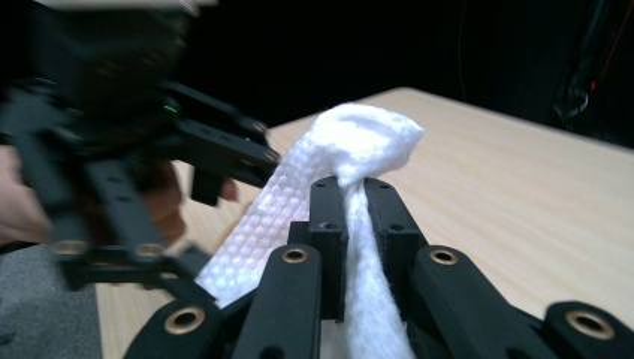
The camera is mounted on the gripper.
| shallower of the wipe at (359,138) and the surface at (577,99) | the wipe at (359,138) |
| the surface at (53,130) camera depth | 12.3 cm |
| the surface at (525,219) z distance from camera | 32.4 cm |
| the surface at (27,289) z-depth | 116.9 cm |
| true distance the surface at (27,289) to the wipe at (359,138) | 155.2 cm |
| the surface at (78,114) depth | 13.1 cm |
